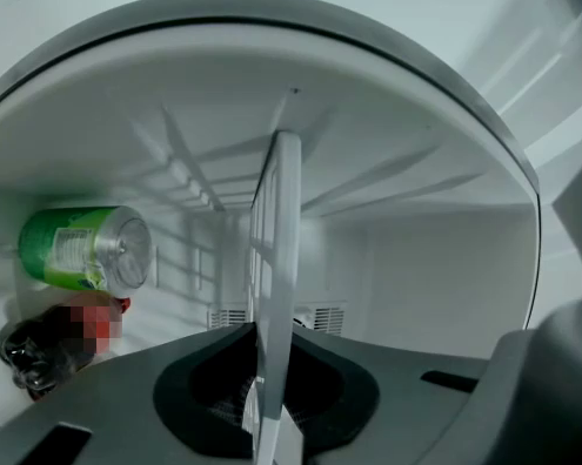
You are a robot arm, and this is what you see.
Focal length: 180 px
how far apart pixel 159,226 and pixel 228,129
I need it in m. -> about 0.203 m
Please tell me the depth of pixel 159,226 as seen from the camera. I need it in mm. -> about 193 mm
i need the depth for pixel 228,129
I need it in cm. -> about 5.9 cm
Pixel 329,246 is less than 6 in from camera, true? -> no
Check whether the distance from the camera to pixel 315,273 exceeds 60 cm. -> no
